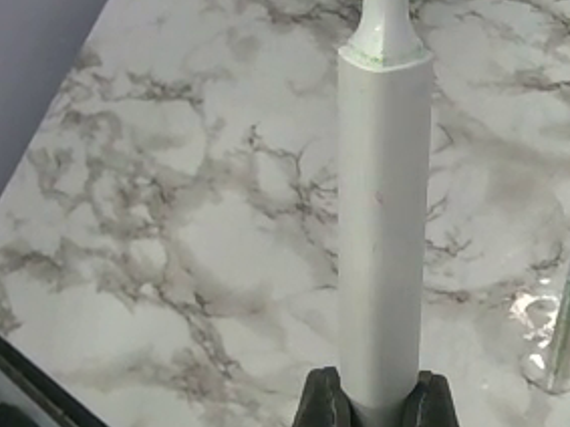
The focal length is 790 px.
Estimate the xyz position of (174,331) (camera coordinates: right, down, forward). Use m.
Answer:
(-0.070, 0.077, 0.527)

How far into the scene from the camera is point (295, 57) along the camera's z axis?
55.7 cm

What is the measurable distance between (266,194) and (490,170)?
15.8cm

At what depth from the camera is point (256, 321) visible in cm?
48.6

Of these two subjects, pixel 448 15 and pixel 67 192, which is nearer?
pixel 448 15

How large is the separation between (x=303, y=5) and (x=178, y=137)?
5.15 inches

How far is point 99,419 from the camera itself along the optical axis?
54.1 centimetres

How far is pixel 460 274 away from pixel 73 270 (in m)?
0.325

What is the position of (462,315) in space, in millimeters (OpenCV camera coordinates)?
(92, 52, 399)

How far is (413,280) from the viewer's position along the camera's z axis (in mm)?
113

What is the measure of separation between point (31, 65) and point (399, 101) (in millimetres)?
699

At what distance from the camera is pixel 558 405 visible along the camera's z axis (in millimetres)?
348

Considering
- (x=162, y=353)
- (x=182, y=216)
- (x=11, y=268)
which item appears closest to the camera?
(x=162, y=353)

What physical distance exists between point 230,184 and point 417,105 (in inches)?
17.75

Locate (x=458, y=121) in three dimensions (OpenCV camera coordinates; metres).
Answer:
(0.099, -0.052, 0.449)

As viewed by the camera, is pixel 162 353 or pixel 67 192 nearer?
pixel 162 353

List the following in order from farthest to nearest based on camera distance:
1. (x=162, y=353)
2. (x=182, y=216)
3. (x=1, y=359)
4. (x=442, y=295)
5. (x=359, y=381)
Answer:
1. (x=1, y=359)
2. (x=182, y=216)
3. (x=162, y=353)
4. (x=442, y=295)
5. (x=359, y=381)

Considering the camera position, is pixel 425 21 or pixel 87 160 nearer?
pixel 425 21

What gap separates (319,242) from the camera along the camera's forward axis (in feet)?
1.571

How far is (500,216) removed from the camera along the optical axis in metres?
0.407

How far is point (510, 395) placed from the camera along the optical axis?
365mm

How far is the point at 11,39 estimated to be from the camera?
73.4cm

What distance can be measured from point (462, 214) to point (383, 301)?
0.322m
